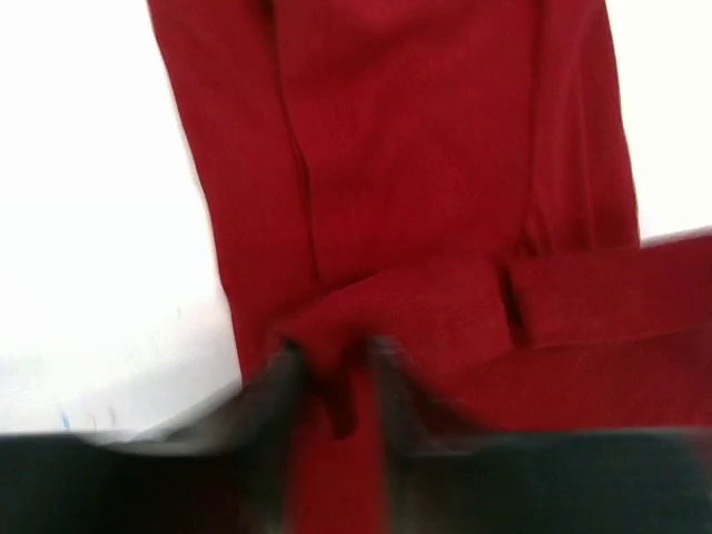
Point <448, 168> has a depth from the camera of 228 mm.
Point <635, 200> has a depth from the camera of 260 mm.
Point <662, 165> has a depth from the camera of 288 mm.
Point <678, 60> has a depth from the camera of 298 mm.
